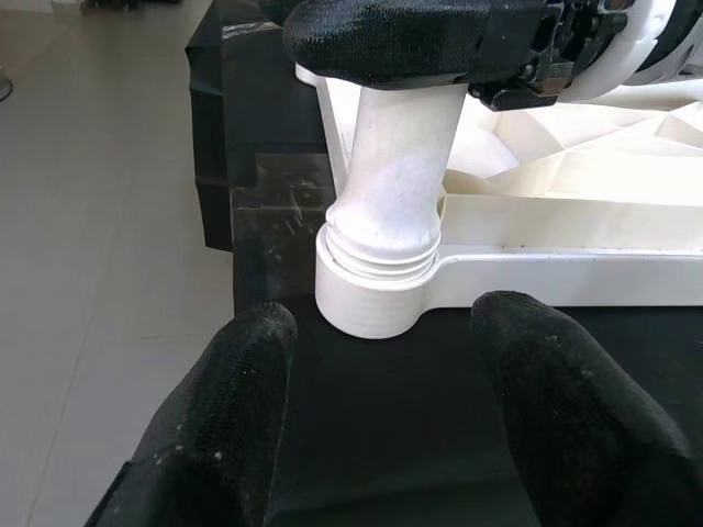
Input: Depth of pixel 580,276 from the viewer? (in metres)
Output: 0.222 m
Input: Along the viewing direction, how far away is pixel 536,449? (in metres)
Output: 0.070 m
Input: Note to self: check how much farther pixel 34,491 is from the camera than the socket at 374,298. (in metres)
Output: 0.593 m
Input: Does pixel 424,458 fall at a range of less than 0.3 m from the camera? Return a boolean.
Output: True
Input: Is pixel 622,253 more than 0.5 m from where the picture was taken? Return a boolean.
Output: False
